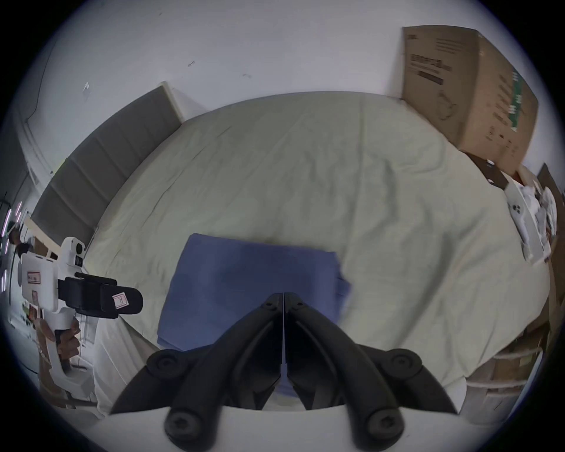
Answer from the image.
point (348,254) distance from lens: 218 mm
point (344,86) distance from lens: 699 mm
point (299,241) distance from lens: 244 mm
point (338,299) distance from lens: 170 mm
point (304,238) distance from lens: 245 mm
